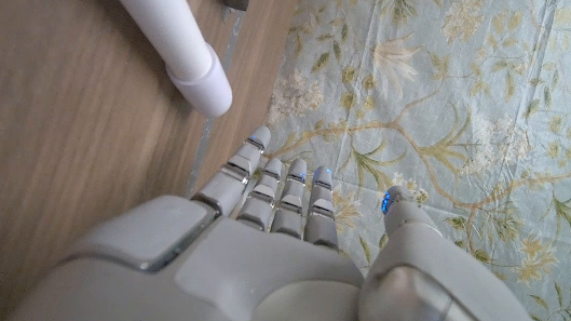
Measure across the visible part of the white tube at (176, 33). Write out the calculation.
Physical span: about 2.6 cm
Opposite edges: (155, 48), (195, 21)
Span in pixels = sqrt((195 - 155)^2 + (48 - 21)^2) = 48 px
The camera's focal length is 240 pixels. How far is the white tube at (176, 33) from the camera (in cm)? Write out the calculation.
Depth = focal length * physical span / span in pixels = 240 * 2.6 / 48 = 13.0 cm
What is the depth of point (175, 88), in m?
0.18
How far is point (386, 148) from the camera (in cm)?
49.7
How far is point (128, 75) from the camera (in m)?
0.14
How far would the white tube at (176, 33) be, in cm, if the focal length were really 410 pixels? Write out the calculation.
Depth = focal length * physical span / span in pixels = 410 * 2.6 / 48 = 22.2 cm
